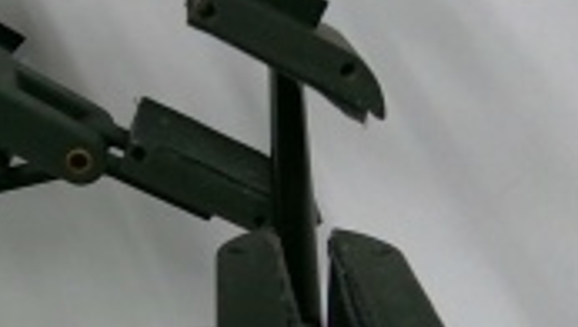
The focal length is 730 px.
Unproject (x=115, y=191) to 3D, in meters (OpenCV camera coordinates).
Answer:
(-0.052, 0.009, 0.214)

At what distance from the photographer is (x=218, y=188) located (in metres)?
0.142

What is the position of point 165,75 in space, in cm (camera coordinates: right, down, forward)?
(-3.9, -2.7, 22.7)

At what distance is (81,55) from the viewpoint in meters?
0.233

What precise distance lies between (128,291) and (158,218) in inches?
0.91

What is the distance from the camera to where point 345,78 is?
0.455 ft

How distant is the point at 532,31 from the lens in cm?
22.1

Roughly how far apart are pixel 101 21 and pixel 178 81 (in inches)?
1.39

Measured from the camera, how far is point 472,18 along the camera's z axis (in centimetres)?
22.4

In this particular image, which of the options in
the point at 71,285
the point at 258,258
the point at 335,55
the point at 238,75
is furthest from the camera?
the point at 238,75

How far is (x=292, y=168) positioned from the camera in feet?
0.458

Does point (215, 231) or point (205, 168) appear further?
point (215, 231)

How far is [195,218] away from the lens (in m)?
0.208

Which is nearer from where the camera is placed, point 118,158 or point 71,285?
point 118,158

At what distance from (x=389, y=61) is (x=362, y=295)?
14.3cm

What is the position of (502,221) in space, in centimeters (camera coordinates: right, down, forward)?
(5.7, 1.6, 20.0)

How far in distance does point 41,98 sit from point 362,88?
0.060 metres

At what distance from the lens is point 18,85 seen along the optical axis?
0.132 m

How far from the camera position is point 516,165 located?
205 mm

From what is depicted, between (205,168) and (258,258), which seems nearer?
(258,258)

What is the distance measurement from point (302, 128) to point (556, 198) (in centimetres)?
9.0

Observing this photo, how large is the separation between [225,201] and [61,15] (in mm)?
128

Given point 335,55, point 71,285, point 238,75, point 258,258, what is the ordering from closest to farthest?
point 258,258 → point 335,55 → point 71,285 → point 238,75
